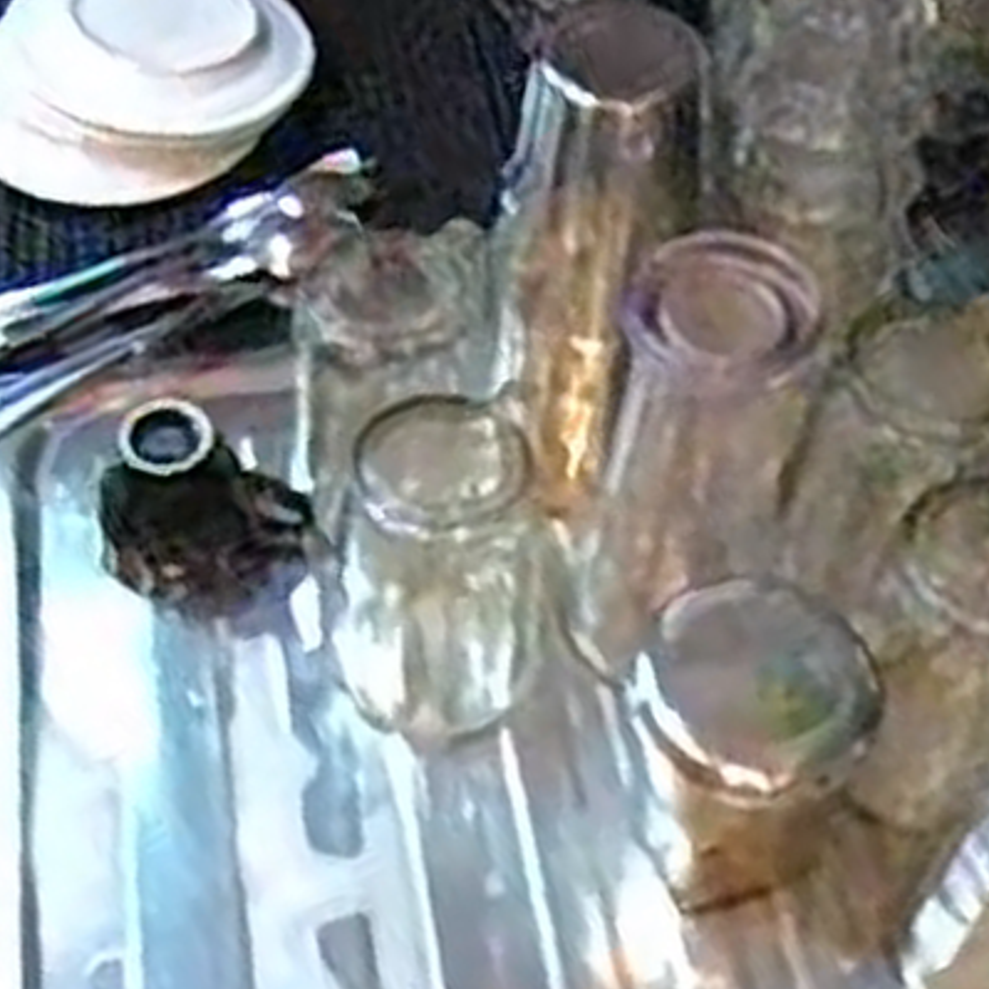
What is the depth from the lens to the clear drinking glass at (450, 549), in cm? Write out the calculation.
Edges: (454, 396), (424, 745)
Real size across the line of sight ~ 12.4 cm
Apparent size = sqrt((454 - 424)**2 + (745 - 396)**2) = 350 px
Focal length ~ 1920 px
Depth = focal length * real size / apparent size = 1920 * 12.4 / 350 = 68.0 cm
